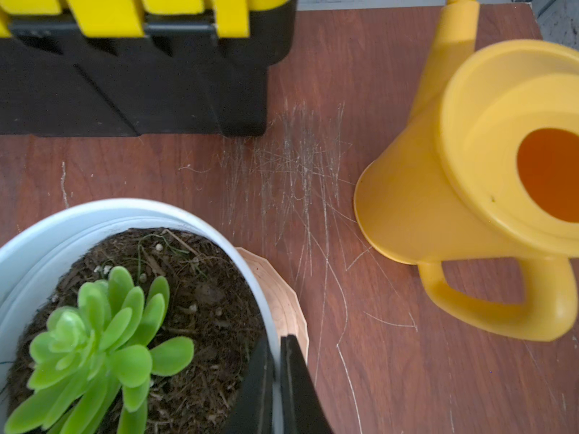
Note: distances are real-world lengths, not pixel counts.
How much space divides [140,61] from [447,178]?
0.148m

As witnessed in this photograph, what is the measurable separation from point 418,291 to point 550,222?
0.380 ft

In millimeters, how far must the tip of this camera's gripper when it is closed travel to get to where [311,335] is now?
106

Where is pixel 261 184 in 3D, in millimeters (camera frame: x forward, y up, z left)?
(214, 27, 26)

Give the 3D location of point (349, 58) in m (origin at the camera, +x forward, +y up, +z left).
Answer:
(0.247, 0.149, -0.059)

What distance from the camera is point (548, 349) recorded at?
0.669 feet

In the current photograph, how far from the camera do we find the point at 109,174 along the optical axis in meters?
0.209

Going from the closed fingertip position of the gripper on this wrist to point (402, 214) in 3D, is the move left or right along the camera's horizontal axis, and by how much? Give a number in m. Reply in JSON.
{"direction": "right", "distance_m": 0.072}

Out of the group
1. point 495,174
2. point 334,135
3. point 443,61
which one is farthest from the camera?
point 334,135

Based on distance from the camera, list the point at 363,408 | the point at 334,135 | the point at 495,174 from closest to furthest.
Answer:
the point at 495,174, the point at 363,408, the point at 334,135

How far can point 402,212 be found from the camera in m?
0.149

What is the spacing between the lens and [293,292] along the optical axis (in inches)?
7.72

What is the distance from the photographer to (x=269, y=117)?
0.744 feet

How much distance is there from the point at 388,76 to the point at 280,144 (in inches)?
5.02

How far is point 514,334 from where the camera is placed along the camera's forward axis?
0.422 ft

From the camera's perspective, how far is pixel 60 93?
0.142 m

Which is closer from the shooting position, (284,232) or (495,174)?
(495,174)

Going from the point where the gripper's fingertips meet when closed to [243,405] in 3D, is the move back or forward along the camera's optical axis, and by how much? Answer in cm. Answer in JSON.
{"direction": "back", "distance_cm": 3.4}

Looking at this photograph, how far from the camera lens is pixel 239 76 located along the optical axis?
12.8 cm

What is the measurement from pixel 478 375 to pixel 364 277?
0.107m

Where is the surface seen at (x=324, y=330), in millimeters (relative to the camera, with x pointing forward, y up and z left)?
(195, -83, -27)

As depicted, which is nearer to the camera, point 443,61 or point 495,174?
point 495,174

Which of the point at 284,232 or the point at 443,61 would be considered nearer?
the point at 443,61

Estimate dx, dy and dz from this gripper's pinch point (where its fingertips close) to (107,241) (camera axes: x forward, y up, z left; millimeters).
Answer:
(27, 37, 91)

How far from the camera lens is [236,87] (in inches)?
5.48

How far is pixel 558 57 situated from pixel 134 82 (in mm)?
204

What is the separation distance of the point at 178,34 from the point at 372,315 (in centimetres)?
20.7
